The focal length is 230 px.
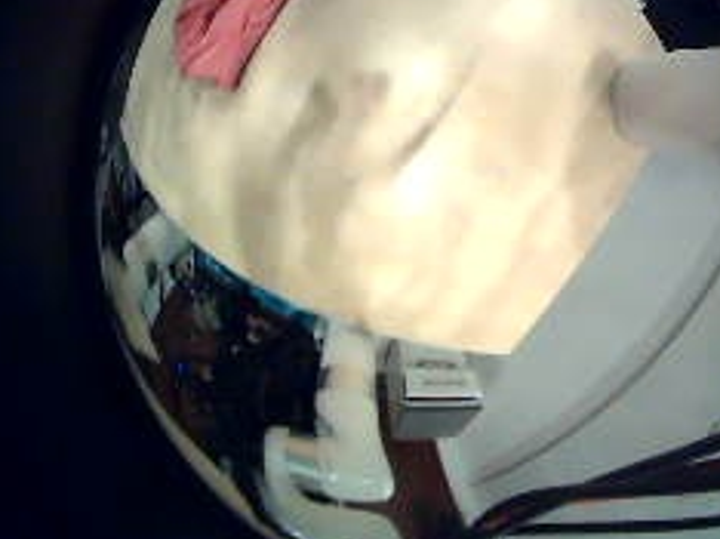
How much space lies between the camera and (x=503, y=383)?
3.275 feet

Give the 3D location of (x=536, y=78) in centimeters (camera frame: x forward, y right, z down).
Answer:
(16.6, 19.3, -24.3)

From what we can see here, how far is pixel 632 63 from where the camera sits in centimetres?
6.8

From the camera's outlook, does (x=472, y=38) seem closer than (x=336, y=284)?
Yes

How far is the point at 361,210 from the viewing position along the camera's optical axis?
33.0 centimetres

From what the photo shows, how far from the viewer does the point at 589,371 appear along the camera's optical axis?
1.819ft

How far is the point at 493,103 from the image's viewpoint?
0.673 feet

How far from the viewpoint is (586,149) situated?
0.193m

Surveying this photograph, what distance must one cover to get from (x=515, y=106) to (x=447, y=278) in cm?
28.7

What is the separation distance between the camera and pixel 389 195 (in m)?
0.309

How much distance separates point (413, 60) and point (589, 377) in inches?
40.93

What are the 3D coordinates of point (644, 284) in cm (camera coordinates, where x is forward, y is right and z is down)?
(35.8, 82.1, 14.1)

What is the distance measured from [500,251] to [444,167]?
0.167 m

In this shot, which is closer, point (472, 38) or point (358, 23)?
point (472, 38)

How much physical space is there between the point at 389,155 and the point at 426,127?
2.30 inches

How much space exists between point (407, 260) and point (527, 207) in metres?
0.204

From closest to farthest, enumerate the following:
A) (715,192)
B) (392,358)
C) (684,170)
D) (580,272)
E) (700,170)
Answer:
(715,192) < (700,170) < (684,170) < (580,272) < (392,358)

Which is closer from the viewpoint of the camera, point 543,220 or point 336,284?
point 543,220

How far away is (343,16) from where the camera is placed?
19.8cm

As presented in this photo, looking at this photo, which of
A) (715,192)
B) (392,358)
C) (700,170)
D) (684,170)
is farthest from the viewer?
(392,358)

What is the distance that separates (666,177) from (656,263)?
33.1 centimetres

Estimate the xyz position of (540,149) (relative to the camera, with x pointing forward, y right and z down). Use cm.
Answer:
(21.8, 23.0, -16.1)

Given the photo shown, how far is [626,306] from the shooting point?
1.399 ft
